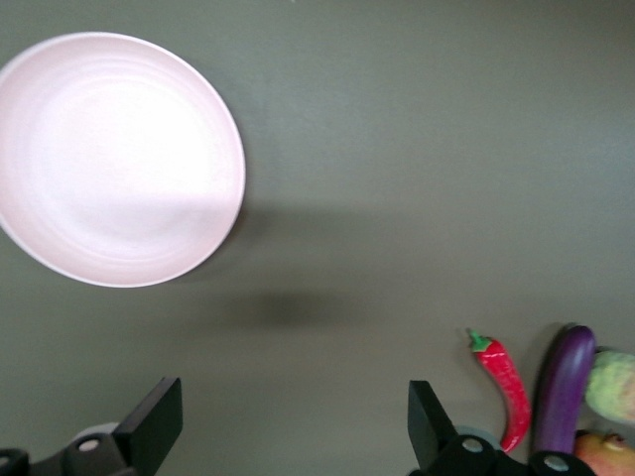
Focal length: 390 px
Q: If the robot turns its camera a little to the right, does the red chili pepper seen at (490, 352) move toward the middle of the view?
A) yes
B) no
A: A
Q: If this image were projected onto a see-through screen, is the red chili pepper seen at (490, 352) on the right or left for viewers on the projector's side?
A) right
B) left
A: A
Q: Would rotating the camera to the right push the pink plate seen at (122, 159) further from the centre of view?
A) yes
B) no
A: A
Q: Of the gripper's right or left sides in the wrist camera view, which one lacks the long purple eggplant?
A) right
B) left
A: B
